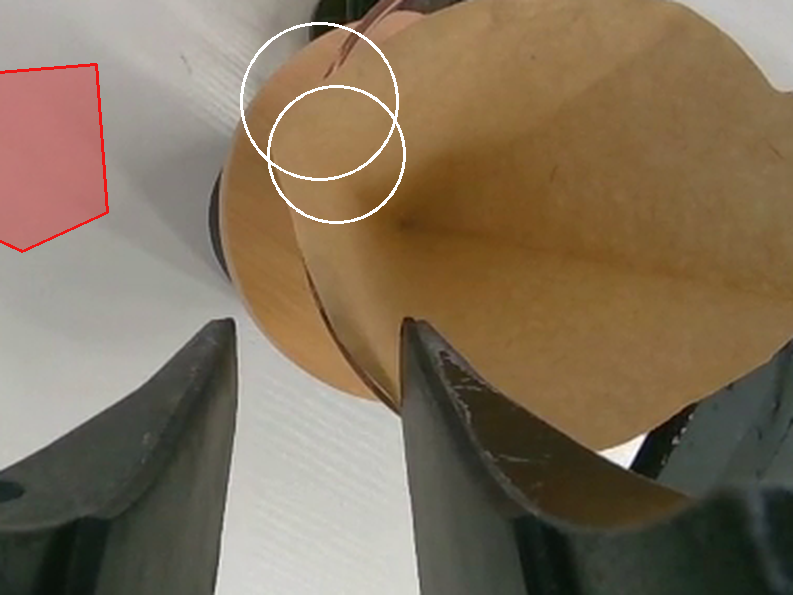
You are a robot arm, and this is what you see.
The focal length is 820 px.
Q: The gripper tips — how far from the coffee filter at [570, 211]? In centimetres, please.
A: about 8.4 cm
